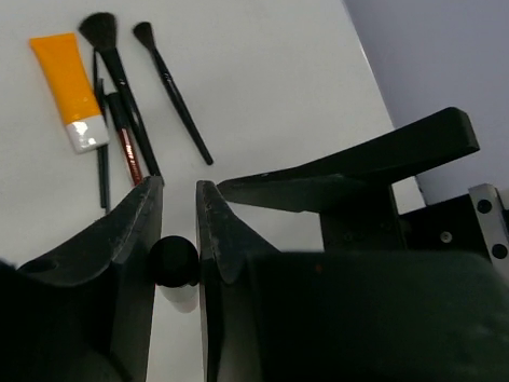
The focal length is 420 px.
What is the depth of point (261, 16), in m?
0.579
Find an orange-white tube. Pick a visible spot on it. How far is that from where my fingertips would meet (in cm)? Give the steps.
Where the fingertips would meet: pixel (179, 187), depth: about 14.9 cm
Orange-white tube: pixel (56, 52), depth: about 39.7 cm
Ahead = object depth - fingertip depth = 39.7 - 14.9 = 24.8 cm
Right of the fingertips: about -12.5 cm
Down from the fingertips: about -9.9 cm
Total distance = sqrt(ahead^2 + right^2 + down^2) = sqrt(24.8^2 + (-12.5)^2 + (-9.9)^2) = 29.5 cm
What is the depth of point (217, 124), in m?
0.492
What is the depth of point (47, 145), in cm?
38.2
